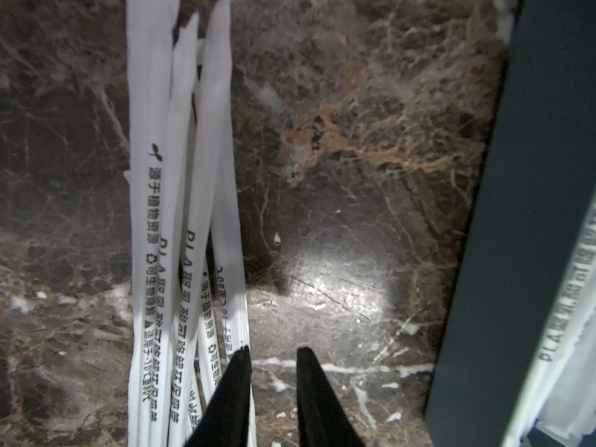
Q1. distance camera the loose straws at (164, 232)
Give it in meters.
A1. 0.086 m

Q2. Compute the depth of the storage box at (521, 232) in camera coordinates. Give it in meters.
A2. 0.094 m

Q3. Which one is less deep in the scene, the point at (152, 369) or the point at (416, 291)?
A3. the point at (152, 369)

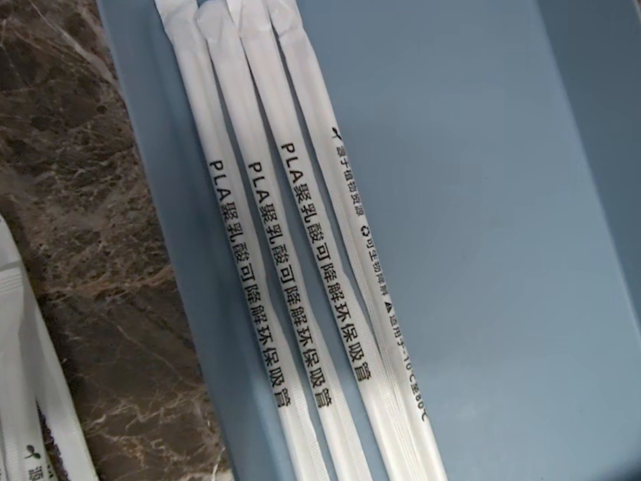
Q4. distance camera the storage box at (531, 212)
Give it in meters.
A4. 0.192 m

Q5. Compute the depth of the point at (297, 102) in camera coordinates. Give it in meters.
A5. 0.183 m

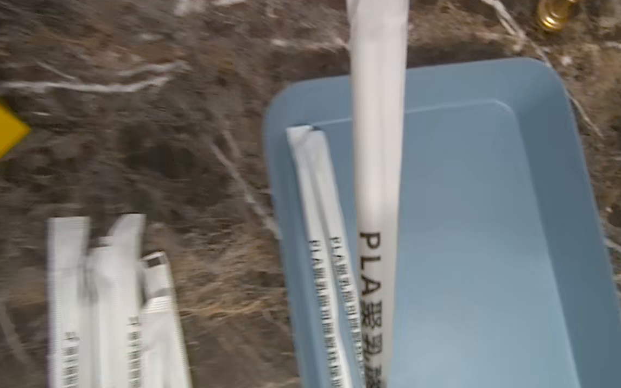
Q6. distance camera the box at (472, 284)
Give it in meters.
A6. 0.224 m

Q7. Compute the depth of the point at (259, 325) in camera coordinates. Give it in meters.
A7. 0.220 m

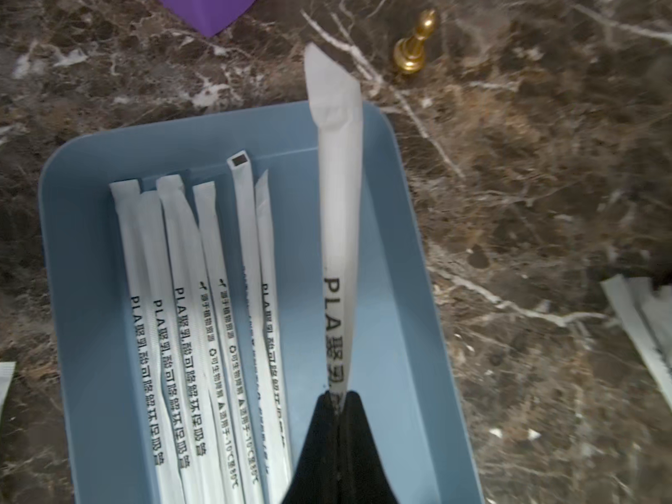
Q8. distance camera the single straw at (339, 195)
Give it in meters.
A8. 0.081 m

Q9. Compute the depth of the point at (571, 266) in camera coordinates. Give it in meters.
A9. 0.221 m

